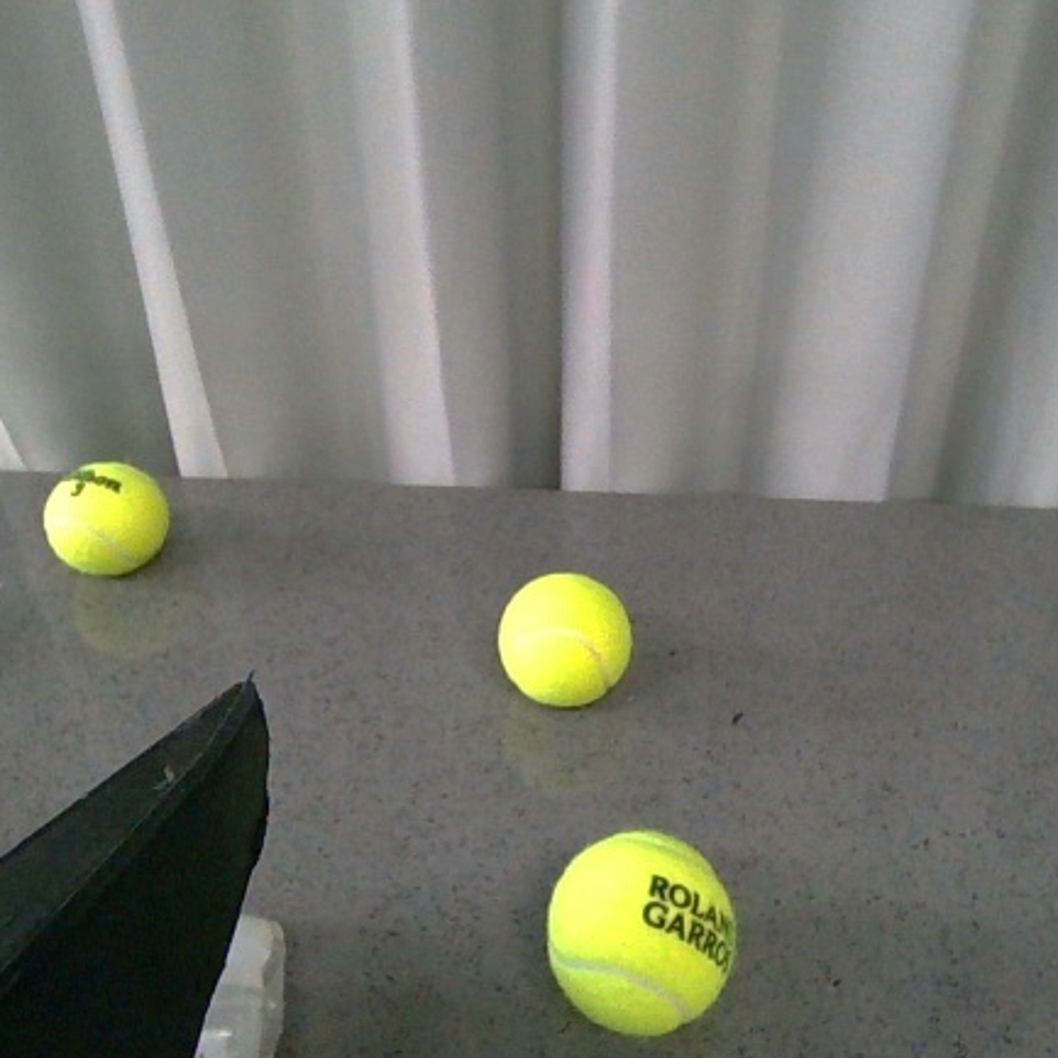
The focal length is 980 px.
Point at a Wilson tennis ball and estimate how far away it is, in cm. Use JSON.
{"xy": [643, 937], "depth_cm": 33.2}
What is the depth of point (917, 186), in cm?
58.9
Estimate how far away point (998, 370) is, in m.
0.69
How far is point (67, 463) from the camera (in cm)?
73.6
